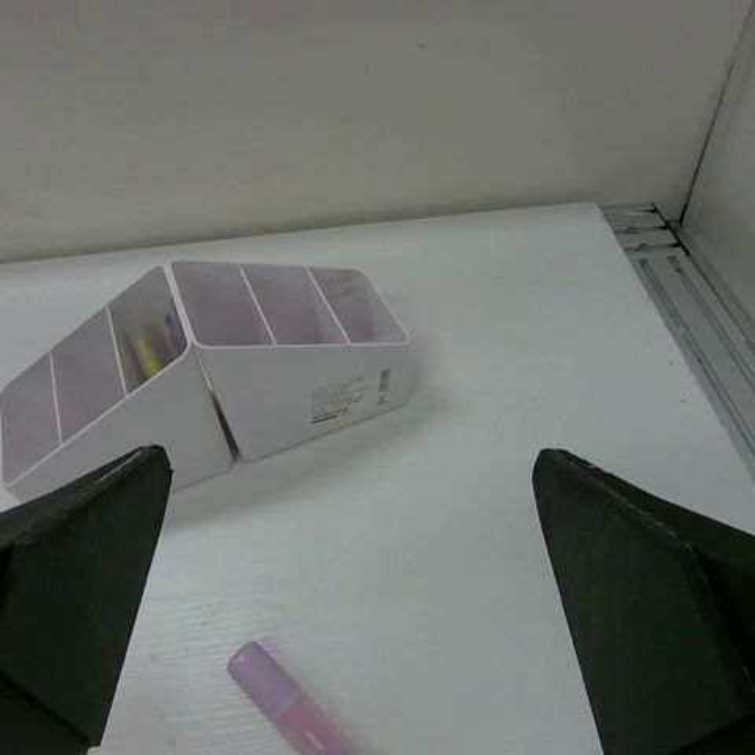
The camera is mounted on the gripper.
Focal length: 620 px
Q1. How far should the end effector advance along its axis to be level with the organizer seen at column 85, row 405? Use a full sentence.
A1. The along-axis distance from the fingertips to the organizer seen at column 85, row 405 works out to 183 millimeters.

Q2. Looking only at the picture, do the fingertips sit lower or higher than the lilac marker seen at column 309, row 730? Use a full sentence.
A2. The fingertips are higher in the picture.

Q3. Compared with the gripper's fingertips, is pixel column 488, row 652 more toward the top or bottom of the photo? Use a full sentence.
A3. Pixel column 488, row 652 is closer to the bottom edge than the gripper's fingertips.

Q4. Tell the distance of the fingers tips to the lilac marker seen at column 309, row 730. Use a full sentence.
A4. Right now, the lilac marker seen at column 309, row 730 is 260 millimeters from the gripper tips.

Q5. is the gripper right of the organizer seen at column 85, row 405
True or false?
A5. True.

